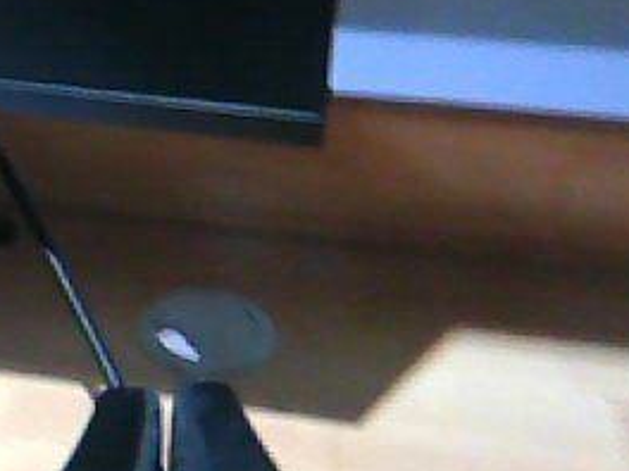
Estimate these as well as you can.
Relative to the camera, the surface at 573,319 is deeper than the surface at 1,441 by 11.3cm.
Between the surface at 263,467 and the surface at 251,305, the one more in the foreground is the surface at 263,467.
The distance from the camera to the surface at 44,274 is 59.4cm.
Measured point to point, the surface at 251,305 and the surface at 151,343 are 5.8cm apart.
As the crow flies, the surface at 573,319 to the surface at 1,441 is 28.3cm.
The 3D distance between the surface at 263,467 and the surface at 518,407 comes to 46.5cm.
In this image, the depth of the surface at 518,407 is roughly 54.8cm.
